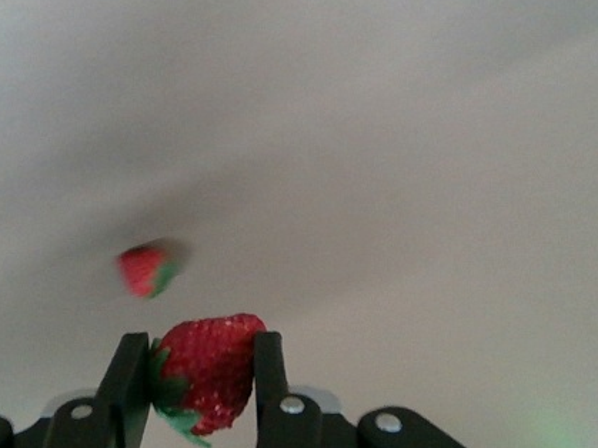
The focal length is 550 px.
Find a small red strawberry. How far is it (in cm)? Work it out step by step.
Position in the image: (146, 266)
Opposite edges: (137, 246), (160, 291)
Size in the image = sqrt((160 - 137)^2 + (291 - 246)^2) = 51 px
True size: about 3.3 cm
Depth = focal length * true size / size in the image = 550 * 3.3 / 51 = 35.6 cm
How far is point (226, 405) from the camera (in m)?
0.144
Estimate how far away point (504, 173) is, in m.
0.336
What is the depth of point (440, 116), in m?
0.320
